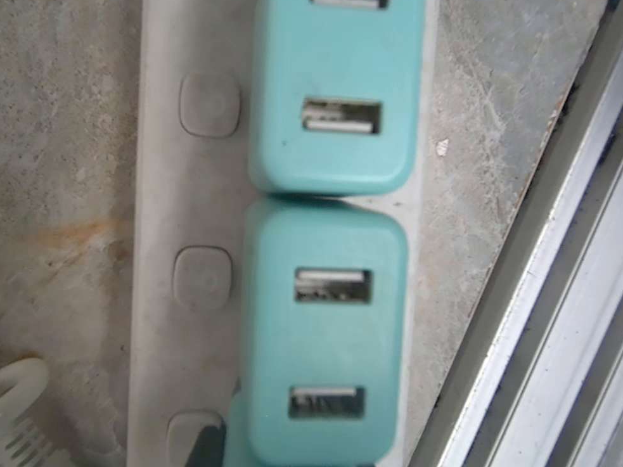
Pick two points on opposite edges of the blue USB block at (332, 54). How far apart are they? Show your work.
Physical size ≈ 2.6 cm
Opposite edges: (255, 50), (421, 60)
Size in the image = √((421 - 255)² + (60 - 50)²) = 166 px
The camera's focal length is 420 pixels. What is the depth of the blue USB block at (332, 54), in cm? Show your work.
Depth = focal length · physical size / size in the image = 420 · 2.6 / 166 = 6.6 cm
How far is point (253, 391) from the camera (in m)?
0.068
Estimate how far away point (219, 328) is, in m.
0.113
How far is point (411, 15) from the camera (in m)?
0.066
